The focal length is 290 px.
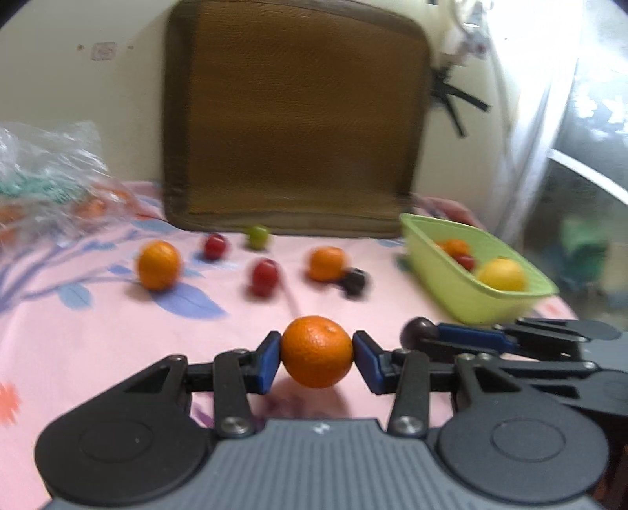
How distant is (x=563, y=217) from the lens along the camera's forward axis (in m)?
0.456

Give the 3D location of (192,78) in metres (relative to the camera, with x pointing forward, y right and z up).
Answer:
(0.277, -0.159, 0.234)

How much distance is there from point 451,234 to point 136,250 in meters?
0.396

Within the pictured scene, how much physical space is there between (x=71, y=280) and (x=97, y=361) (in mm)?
100

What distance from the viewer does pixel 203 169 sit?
1.144 feet

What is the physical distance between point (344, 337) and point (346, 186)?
0.330 meters

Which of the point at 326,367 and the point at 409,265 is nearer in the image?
the point at 326,367

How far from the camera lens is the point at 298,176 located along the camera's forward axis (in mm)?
393

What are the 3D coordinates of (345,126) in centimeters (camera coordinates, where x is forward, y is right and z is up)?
(37.5, 3.4, 20.0)

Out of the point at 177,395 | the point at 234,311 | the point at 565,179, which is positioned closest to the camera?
the point at 177,395

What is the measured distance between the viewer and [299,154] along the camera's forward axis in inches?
14.83

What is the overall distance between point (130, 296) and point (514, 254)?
0.447 meters

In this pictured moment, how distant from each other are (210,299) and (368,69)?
0.358 m

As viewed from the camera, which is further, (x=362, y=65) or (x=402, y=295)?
(x=362, y=65)

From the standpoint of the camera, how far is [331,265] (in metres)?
0.261

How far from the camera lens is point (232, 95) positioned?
0.306m

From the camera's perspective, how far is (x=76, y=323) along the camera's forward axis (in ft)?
0.500

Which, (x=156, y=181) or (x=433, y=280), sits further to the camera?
(x=156, y=181)

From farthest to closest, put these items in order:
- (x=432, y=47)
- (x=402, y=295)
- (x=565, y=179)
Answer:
(x=565, y=179)
(x=432, y=47)
(x=402, y=295)

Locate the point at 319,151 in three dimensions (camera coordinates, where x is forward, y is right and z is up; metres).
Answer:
(0.383, -0.003, 0.163)

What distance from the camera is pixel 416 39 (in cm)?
32.3

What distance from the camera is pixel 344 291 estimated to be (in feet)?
0.875

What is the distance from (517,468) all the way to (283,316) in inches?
7.67
